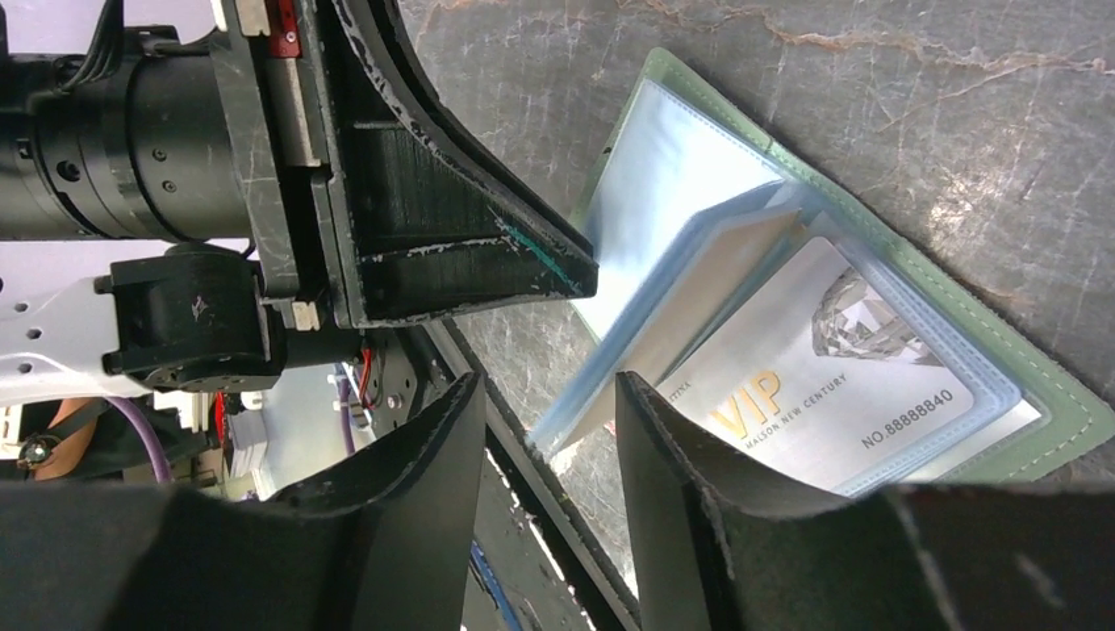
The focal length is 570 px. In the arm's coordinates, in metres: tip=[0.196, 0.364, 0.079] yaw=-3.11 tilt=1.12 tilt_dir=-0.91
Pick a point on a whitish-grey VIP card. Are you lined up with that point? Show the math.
Whitish-grey VIP card: at (814, 381)
Where the gripper would land, going straight down: (677, 363)
Offset right in the picture ≈ 0.041 m
Offset up in the picture ≈ -0.002 m
Picture right, in the arm's axes = (cos(yaw), sin(yaw)) = (cos(-3.11), sin(-3.11)) = (-1.000, -0.032)
Picture up, in the arm's axes = (-sin(yaw), cos(yaw)) = (0.032, -1.000)
Move = offset right · picture right + offset up · picture up = 0.041 · (-1.000, -0.032) + (-0.002) · (0.032, -1.000) = (-0.041, 0.001) m
Target = tip + move = (0.196, 0.364) + (-0.041, 0.001) = (0.155, 0.365) m
Length of the move = √((-0.041)² + 0.001²) = 0.041 m
Lined up (within 0.02 m)? 0.041 ≥ 0.02, so no
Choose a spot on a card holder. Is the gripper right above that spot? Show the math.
Card holder: at (1051, 417)
Where the gripper would land, going straight down: (677, 363)
Offset right in the picture ≈ 0.091 m
Offset up in the picture ≈ -0.003 m
Picture right, in the arm's axes = (cos(yaw), sin(yaw)) = (cos(-3.11), sin(-3.11)) = (-1.000, -0.032)
Picture up, in the arm's axes = (-sin(yaw), cos(yaw)) = (0.032, -1.000)
Move = offset right · picture right + offset up · picture up = 0.091 · (-1.000, -0.032) + (-0.003) · (0.032, -1.000) = (-0.091, 0.000) m
Target = tip + move = (0.196, 0.364) + (-0.091, 0.000) = (0.105, 0.364) m
Length of the move = √((-0.091)² + 0.000²) = 0.091 m
Lined up (within 0.02 m)? 0.091 ≥ 0.02, so no
